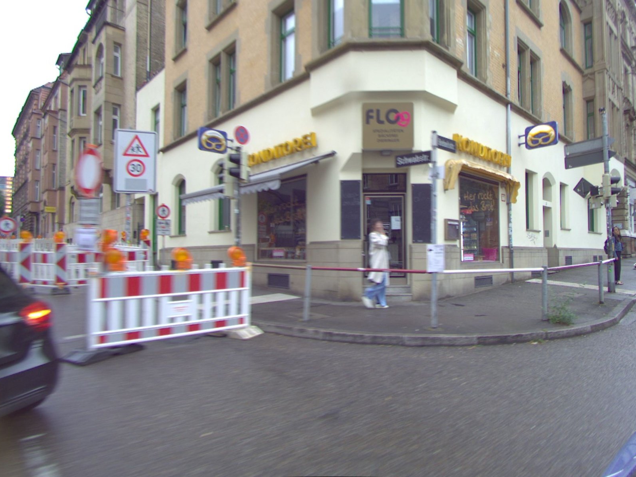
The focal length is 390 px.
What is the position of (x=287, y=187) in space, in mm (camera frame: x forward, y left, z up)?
(12386, 942, 1545)

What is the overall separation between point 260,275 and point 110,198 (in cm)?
1654

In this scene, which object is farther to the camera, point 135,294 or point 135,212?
point 135,212

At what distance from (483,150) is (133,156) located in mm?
10703

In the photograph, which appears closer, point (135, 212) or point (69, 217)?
point (135, 212)

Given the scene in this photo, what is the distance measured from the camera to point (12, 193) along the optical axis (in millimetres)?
66937

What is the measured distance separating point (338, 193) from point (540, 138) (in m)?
6.96

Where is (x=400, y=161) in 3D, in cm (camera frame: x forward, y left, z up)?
(648, -136, 123)

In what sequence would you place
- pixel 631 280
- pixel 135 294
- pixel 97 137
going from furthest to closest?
pixel 97 137 > pixel 631 280 > pixel 135 294

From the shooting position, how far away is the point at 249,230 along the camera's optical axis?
11.9 m

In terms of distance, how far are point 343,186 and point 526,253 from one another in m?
6.73

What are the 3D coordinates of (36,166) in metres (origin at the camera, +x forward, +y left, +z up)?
(45.73, 31.67, 7.85)

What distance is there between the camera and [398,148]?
8.81 meters

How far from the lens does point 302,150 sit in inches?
391

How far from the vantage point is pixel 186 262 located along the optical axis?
588 inches

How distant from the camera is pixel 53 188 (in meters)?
37.4

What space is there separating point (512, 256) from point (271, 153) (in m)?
7.45

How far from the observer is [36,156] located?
4586 centimetres

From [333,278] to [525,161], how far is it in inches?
306

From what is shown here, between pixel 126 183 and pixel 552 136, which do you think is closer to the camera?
pixel 126 183

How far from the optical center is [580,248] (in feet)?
51.2

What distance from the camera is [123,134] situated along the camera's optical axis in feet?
42.7

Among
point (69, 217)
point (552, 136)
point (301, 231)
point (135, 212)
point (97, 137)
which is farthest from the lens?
point (69, 217)
